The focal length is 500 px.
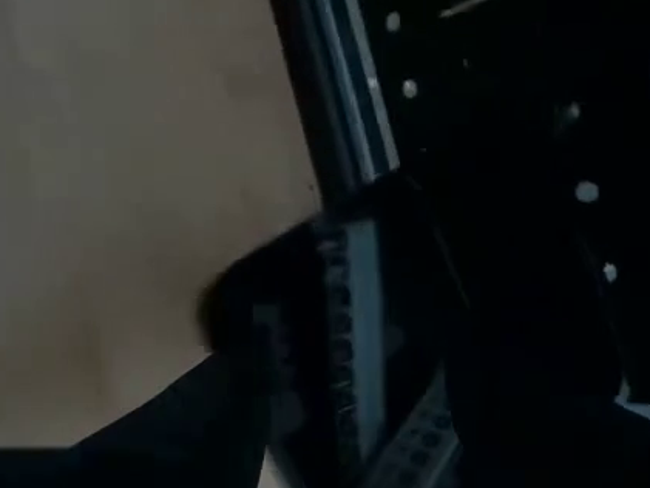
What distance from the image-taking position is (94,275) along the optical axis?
0.18m

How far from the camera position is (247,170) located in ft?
0.77

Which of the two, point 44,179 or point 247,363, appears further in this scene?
point 44,179

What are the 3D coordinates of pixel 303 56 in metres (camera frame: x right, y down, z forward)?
(-0.012, -0.096, 0.258)

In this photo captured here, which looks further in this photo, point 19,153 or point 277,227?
point 277,227

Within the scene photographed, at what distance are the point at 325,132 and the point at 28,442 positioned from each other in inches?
7.39

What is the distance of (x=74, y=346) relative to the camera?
0.567 ft

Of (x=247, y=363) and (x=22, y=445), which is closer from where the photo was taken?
(x=247, y=363)

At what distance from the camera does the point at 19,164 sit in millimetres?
169

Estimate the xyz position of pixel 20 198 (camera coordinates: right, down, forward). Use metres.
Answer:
(-0.106, -0.016, 0.168)

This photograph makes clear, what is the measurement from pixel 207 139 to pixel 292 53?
73 mm

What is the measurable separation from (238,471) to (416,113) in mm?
198

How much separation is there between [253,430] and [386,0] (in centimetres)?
21.5

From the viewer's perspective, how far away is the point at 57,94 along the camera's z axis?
0.596ft

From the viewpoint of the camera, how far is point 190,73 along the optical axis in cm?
22.2

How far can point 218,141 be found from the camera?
8.95 inches

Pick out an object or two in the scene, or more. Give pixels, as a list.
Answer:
- small black bin (334, 338)

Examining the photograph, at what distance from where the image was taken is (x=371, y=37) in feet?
0.81
